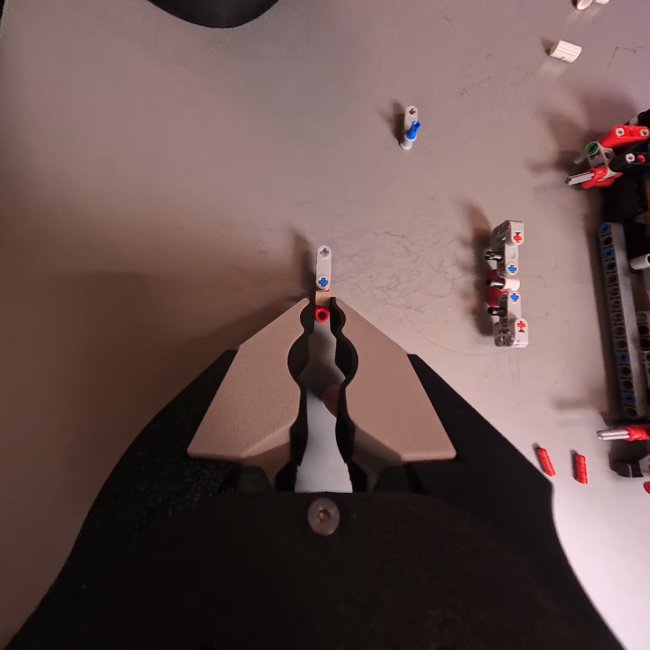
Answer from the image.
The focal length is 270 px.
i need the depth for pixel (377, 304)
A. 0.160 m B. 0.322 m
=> A.
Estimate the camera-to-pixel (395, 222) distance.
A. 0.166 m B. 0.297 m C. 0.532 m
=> A.
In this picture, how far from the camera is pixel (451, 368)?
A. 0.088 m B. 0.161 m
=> B.
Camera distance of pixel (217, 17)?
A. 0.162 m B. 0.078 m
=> A.
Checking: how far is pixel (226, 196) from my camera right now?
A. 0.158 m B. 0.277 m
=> A.
